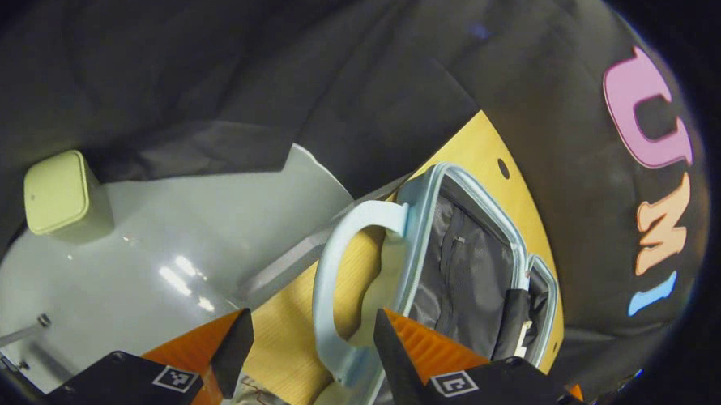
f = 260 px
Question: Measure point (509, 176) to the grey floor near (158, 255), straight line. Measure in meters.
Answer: about 1.048 meters

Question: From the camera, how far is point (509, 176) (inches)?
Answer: about 22.4 inches

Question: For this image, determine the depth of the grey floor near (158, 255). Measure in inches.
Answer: about 24.7 inches

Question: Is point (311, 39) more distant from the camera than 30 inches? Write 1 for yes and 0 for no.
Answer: 0

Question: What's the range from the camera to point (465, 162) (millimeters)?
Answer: about 417 millimeters

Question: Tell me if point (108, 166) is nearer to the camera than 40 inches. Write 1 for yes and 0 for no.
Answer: 1

